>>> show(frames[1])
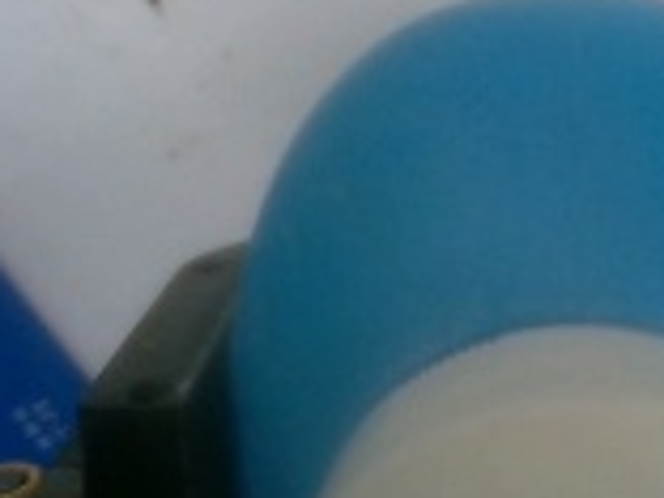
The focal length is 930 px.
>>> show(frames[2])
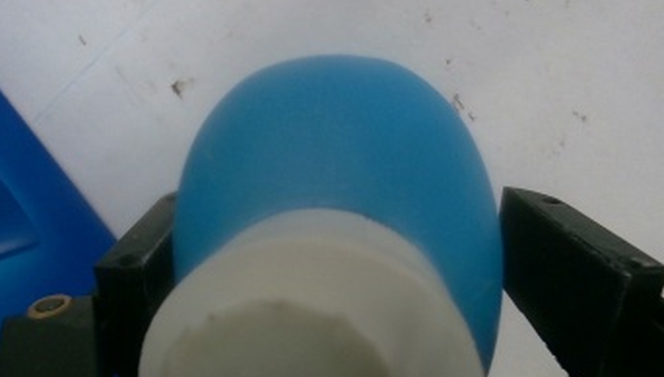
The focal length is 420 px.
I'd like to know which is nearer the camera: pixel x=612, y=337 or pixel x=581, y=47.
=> pixel x=612, y=337
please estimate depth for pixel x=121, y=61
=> 22.1 centimetres
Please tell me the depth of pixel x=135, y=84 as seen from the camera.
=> 22.3 centimetres
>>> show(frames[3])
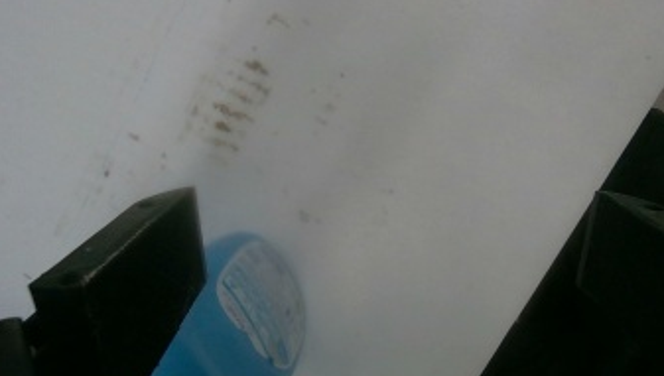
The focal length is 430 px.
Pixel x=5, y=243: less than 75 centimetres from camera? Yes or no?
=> yes
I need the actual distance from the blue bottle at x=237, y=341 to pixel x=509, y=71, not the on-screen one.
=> 23.0 centimetres
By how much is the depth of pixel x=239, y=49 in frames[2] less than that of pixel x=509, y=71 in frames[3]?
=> 5.9 centimetres
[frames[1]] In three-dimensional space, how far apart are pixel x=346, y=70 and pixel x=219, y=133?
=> 4.0 centimetres
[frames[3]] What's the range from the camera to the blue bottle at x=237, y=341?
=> 20.1 centimetres
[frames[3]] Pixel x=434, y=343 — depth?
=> 29.2 centimetres
